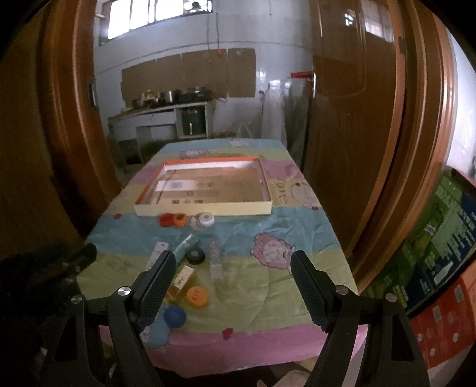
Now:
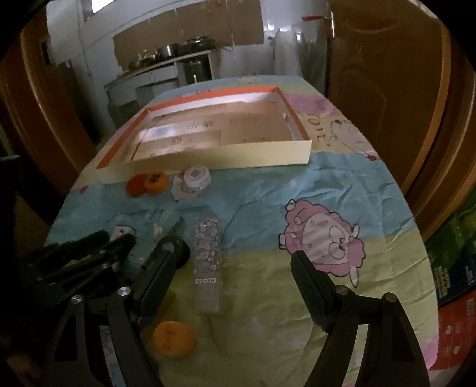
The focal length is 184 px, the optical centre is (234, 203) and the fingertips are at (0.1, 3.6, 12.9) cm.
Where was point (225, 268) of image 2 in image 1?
[224, 263]
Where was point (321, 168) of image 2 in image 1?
[278, 217]
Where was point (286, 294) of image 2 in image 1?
[254, 274]
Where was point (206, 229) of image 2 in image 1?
[215, 243]
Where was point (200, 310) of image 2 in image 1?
[214, 278]
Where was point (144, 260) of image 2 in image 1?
[179, 260]
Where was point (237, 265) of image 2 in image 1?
[230, 262]
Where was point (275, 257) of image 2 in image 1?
[248, 259]
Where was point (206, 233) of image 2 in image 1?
[215, 245]
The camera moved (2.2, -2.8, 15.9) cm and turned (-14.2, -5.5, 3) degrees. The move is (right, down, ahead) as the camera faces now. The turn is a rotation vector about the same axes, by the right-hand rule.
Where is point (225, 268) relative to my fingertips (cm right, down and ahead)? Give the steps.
Same point in image 1: (224, 263)
Lens distortion: small
With the camera's turn undone = (224, 263) rotated by (14.2, 5.5, -3) degrees = (244, 215)
Shift in y = 215 − 268 = -53 px
Pixels from centre = 215 − 203 = 12 px
Depth = (focal length × move down − pixels from centre × move ahead) ÷ shift = (184 × (-2.8) − 12 × 15.9) ÷ (-53) = (-515.2 − 190.8) ÷ (-53) = -706 ÷ (-53) = 13.3 cm
Right of the camera ≈ -0.7 cm
Down from the camera ≈ 4.9 cm
From the fingertips = (right, down, depth) − fingertips = (-0.7, 4.9, 13.3) − (0.1, 3.6, 12.9) = (-0.8, 1.3, 0.4) cm
Is that point where the fingertips would close? maybe
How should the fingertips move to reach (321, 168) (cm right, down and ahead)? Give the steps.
Same point in image 1: (278, 217)
Lens distortion: too large to triangulate
Depth ≈ 19.6 cm
Right of the camera ≈ 10.2 cm
Down from the camera ≈ -4.1 cm
From the fingertips = (right, down, depth) − fingertips = (10.2, -4.1, 19.6) − (0.1, 3.6, 12.9) = (10.1, -7.7, 6.7) cm
Is that point where the fingertips would close? no
